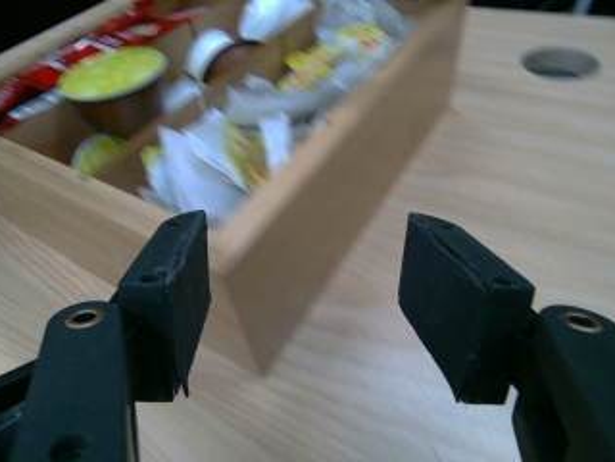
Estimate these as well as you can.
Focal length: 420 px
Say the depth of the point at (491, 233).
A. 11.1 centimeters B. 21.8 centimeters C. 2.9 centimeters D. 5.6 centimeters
B. 21.8 centimeters
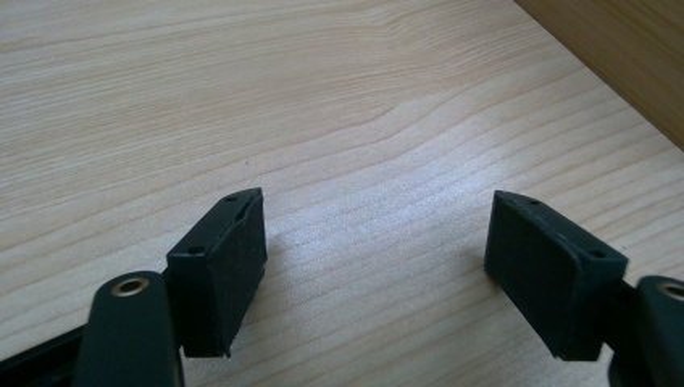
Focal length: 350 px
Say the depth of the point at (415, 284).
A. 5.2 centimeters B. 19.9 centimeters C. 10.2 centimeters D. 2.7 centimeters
C. 10.2 centimeters
